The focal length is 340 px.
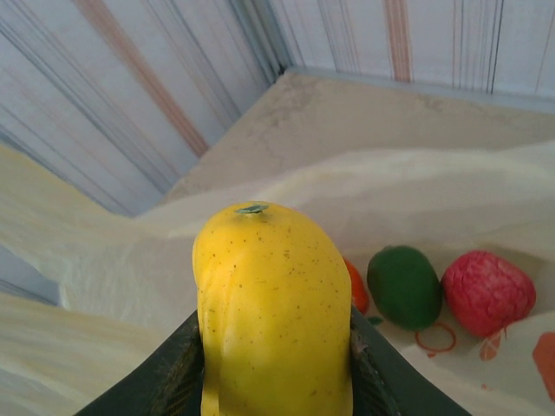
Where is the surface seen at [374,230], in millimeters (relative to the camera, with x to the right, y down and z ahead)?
(119, 30, 412)

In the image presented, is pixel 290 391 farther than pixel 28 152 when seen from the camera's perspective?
No

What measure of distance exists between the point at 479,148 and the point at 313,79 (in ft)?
1.13

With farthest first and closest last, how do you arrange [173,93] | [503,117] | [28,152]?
[173,93] → [28,152] → [503,117]

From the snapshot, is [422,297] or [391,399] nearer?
[391,399]

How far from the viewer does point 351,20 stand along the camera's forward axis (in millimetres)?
558

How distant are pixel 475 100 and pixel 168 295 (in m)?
0.51

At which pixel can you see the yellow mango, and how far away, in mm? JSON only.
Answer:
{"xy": [274, 312], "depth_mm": 75}

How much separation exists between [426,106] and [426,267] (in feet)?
0.95

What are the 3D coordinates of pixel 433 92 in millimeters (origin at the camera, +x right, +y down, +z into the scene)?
(243, -175, 523)

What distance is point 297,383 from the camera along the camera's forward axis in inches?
3.01

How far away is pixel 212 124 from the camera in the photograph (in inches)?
28.30

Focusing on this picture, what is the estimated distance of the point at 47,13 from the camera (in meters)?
0.47

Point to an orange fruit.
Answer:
(356, 290)

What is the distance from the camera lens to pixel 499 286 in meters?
0.27

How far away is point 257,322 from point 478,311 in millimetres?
266

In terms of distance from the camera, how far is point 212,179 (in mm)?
591

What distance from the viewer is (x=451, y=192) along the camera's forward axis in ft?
1.32

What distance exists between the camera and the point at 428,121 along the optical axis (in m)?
0.48
